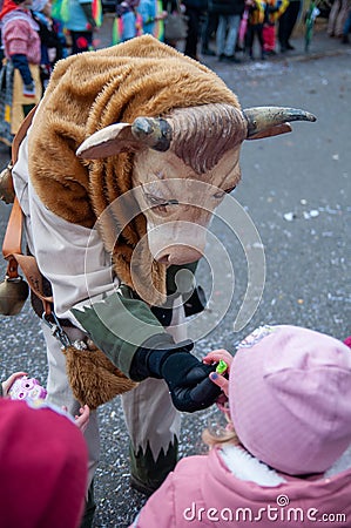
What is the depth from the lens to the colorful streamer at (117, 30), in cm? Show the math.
Edges: (117, 16), (116, 44)
Physical size across the line of sight ≈ 28.1 cm
Size in the image = √((117 − 116)² + (44 − 16)²) = 28 px
Focal length ≈ 670 px
Distance from the camera = focal length × physical size ÷ size in the image = 670 × 28.1 ÷ 28 = 672.4 cm
